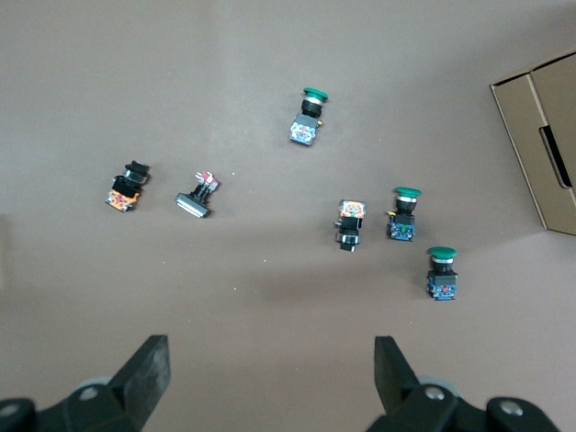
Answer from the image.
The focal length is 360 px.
From where the picture was taken, the green-capped buttons at x=398, y=214 is about 53cm away.
In the real scene, the spot at pixel x=497, y=335 and the green-capped buttons at x=398, y=214 are separated by 27cm, point to point.
Of the two, the spot at pixel x=547, y=178 and the spot at pixel x=98, y=372, the farther is the spot at pixel x=98, y=372.
Seen from the camera, the spot at pixel x=367, y=162 lies at a depth of 54cm.
The segment joining the spot at pixel x=547, y=178 and the spot at pixel x=276, y=220 has a length of 39cm.
The spot at pixel x=497, y=335 has a depth from the camera of 57cm.
Measured from the camera, the spot at pixel x=208, y=281 is 57cm away.
Straight-line distance, the spot at pixel x=208, y=281 to the spot at pixel x=395, y=218: 31cm.
